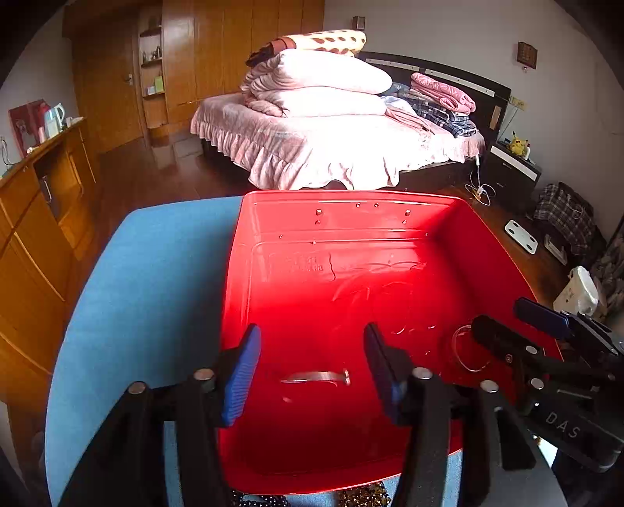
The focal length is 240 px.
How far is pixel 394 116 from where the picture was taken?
1.076 metres

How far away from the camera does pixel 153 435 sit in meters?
0.048

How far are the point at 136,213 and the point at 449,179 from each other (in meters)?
1.813

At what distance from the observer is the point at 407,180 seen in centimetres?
112.7

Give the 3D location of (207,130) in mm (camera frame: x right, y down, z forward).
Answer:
(-767, -988, 1436)

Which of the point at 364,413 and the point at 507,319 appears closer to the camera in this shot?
the point at 364,413

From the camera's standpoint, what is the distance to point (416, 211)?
0.249 metres

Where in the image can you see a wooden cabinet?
(35, 218)

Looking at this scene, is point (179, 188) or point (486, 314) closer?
point (486, 314)

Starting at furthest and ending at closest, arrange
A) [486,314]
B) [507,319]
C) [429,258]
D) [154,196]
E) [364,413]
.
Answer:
[154,196]
[429,258]
[486,314]
[507,319]
[364,413]

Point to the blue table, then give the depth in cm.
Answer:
(148, 273), 22.3 cm

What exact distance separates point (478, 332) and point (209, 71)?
3382 mm

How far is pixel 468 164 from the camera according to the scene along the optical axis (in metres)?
1.475

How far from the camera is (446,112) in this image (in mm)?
1143

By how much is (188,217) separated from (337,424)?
297mm

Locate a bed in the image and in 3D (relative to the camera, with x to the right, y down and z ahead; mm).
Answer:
(331, 144), at (70, -429, 773)

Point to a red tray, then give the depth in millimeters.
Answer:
(234, 273), 155 millimeters

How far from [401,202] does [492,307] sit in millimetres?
152

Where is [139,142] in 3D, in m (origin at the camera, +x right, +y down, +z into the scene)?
(-2.357, -1.691, 2.323)

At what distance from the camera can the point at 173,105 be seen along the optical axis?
2095 millimetres

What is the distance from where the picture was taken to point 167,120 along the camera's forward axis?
7.205 ft

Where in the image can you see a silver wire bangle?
(316, 376)
